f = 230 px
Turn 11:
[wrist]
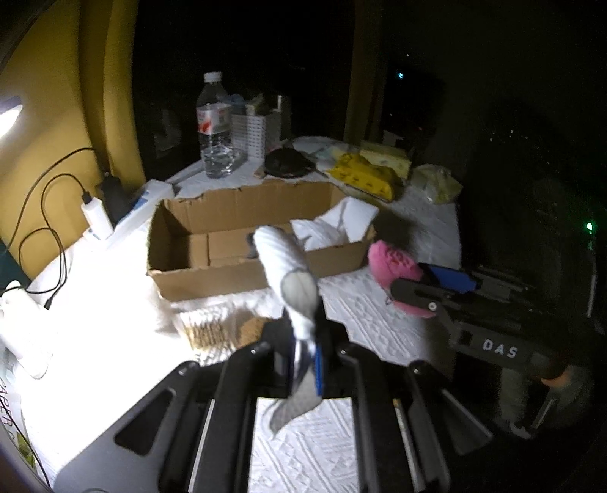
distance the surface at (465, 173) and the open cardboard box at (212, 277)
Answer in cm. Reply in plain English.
From the surface at (465, 173) to the open cardboard box at (212, 277) it is 227.9cm.
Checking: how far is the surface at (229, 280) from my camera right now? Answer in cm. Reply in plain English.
The surface at (229, 280) appears at a camera distance of 23.8cm.
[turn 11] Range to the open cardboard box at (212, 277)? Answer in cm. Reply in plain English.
Along the camera's viewing axis, the open cardboard box at (212, 277) is 22.4cm out.
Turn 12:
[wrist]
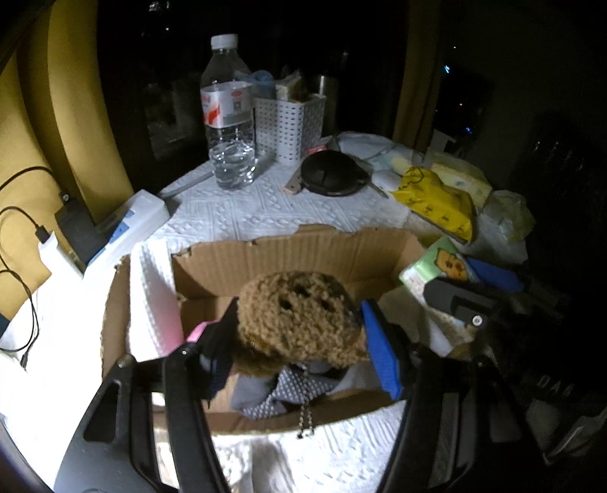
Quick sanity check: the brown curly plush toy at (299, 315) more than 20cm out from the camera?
nope
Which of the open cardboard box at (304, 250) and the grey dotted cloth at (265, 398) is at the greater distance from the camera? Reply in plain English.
Between the open cardboard box at (304, 250) and the grey dotted cloth at (265, 398), the object deeper in the scene is the open cardboard box.
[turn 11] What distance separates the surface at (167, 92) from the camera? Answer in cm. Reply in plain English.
The range from the camera to the surface at (167, 92) is 37.6cm.
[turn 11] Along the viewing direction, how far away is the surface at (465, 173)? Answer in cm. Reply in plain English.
The distance between the lens and the surface at (465, 173) is 168.8cm.
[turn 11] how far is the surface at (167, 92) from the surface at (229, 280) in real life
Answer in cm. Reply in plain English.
The surface at (229, 280) and the surface at (167, 92) are 46.4cm apart.
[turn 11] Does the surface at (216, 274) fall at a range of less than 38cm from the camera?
yep
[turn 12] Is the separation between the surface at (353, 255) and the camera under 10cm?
nope
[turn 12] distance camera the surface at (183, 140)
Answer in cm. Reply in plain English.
The range from the camera to the surface at (183, 140) is 44.1cm.
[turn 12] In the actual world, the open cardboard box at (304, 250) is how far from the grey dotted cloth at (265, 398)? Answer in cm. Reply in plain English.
Straight-line distance, the open cardboard box at (304, 250) to the grey dotted cloth at (265, 398): 11.7cm.
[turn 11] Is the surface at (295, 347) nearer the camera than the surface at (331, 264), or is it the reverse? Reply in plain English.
Of the surface at (331, 264) and the surface at (295, 347), the one nearer the lens is the surface at (295, 347).
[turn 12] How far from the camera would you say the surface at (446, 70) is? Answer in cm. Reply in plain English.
The distance between the lens and the surface at (446, 70) is 105.6cm.
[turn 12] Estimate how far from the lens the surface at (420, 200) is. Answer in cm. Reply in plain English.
The camera is separated from the surface at (420, 200) by 28.6cm.
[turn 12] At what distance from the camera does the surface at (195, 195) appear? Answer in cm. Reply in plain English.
The surface at (195, 195) has a depth from the camera of 31.5cm.
